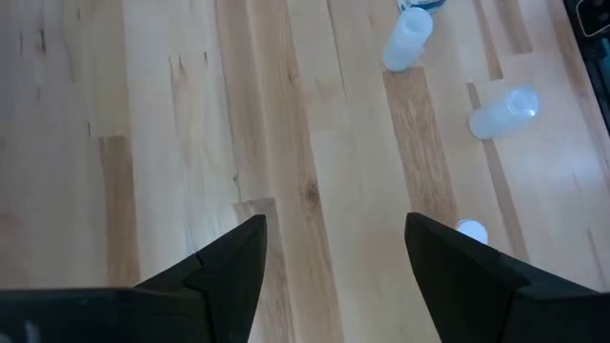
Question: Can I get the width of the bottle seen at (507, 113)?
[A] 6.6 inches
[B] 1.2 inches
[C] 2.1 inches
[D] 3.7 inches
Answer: [B]

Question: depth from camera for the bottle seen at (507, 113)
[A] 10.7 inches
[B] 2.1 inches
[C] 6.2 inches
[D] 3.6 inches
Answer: [A]

